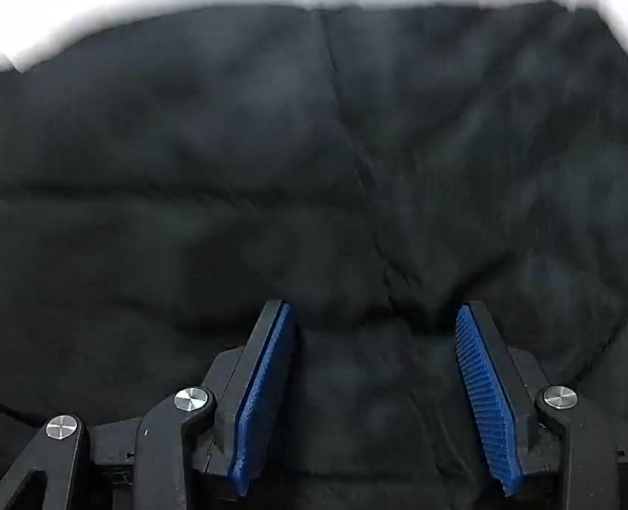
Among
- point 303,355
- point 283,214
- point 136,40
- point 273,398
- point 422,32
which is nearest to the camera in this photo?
point 273,398

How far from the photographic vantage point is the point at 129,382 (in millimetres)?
119

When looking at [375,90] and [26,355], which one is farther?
[375,90]

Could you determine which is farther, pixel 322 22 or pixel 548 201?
pixel 322 22

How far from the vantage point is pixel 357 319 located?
12.4cm

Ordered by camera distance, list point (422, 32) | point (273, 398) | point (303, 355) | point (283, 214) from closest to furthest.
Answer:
1. point (273, 398)
2. point (303, 355)
3. point (283, 214)
4. point (422, 32)

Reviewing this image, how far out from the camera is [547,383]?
7.6 centimetres

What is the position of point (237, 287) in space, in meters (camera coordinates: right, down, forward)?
(-0.022, 0.010, 0.128)

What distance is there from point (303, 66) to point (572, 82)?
11.0 centimetres

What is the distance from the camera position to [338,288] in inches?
5.02

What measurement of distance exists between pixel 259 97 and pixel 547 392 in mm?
138

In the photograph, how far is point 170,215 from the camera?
142 millimetres

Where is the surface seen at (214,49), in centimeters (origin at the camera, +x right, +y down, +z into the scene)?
(-4.6, -8.8, 17.9)

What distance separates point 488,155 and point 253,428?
111 millimetres

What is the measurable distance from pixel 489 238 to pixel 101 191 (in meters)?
0.132

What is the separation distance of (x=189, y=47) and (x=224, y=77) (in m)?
0.034

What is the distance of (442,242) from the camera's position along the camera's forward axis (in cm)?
12.9

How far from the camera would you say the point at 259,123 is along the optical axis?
0.508ft

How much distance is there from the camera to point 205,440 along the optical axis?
0.239 ft

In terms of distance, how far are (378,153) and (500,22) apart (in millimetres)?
95

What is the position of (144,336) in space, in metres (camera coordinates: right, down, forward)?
(-0.050, 0.024, 0.124)

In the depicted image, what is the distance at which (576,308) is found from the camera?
0.367ft

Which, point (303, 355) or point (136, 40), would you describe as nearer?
point (303, 355)
